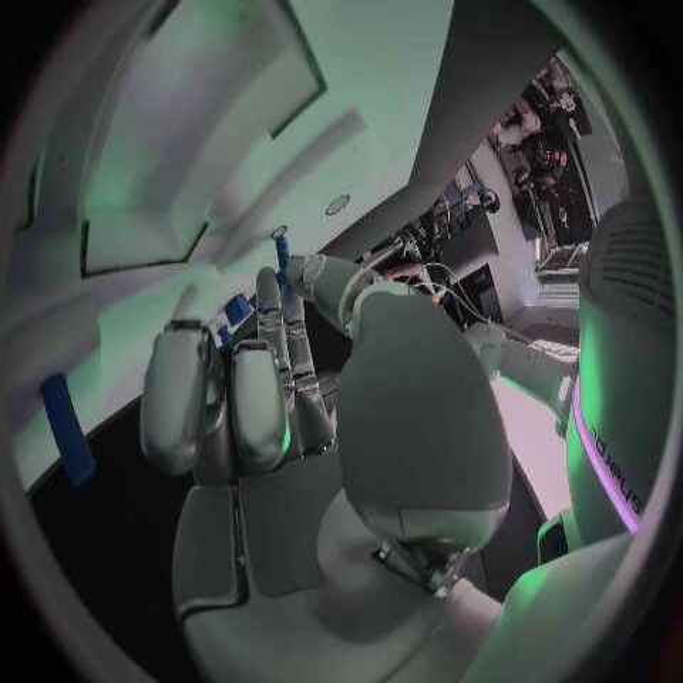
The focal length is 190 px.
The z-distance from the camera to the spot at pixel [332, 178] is 103 millimeters.
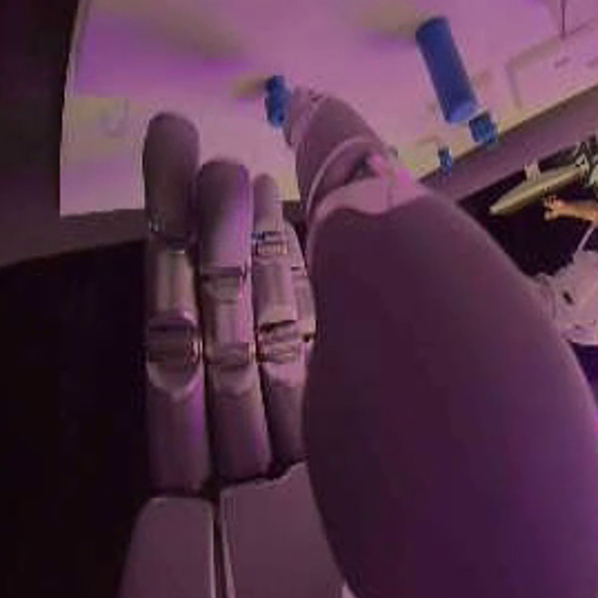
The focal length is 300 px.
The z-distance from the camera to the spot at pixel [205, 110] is 132 millimeters.
